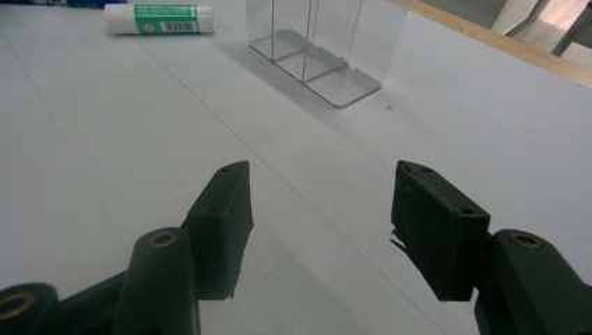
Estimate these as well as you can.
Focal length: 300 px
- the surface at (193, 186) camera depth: 0.182m
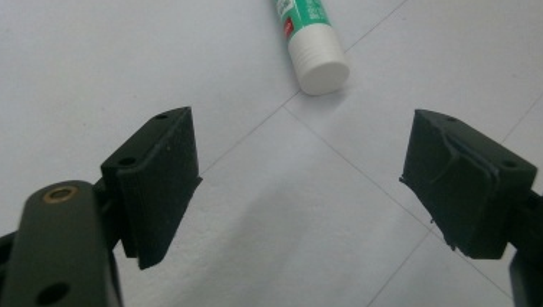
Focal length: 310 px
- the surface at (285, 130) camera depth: 0.159m
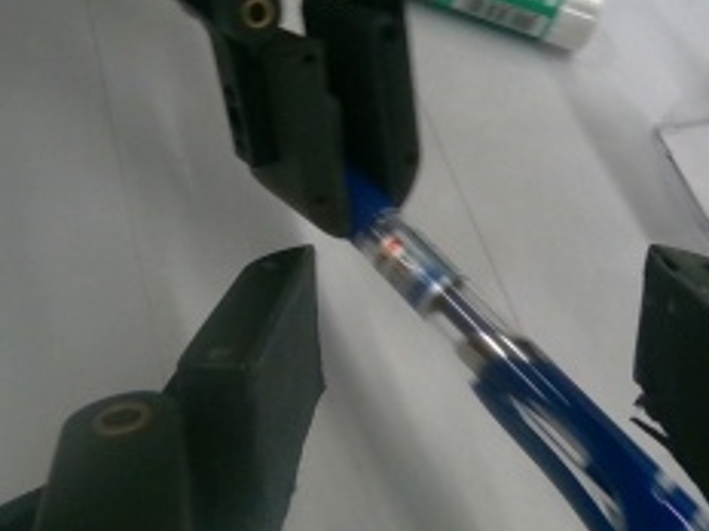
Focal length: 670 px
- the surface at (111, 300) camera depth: 0.166m
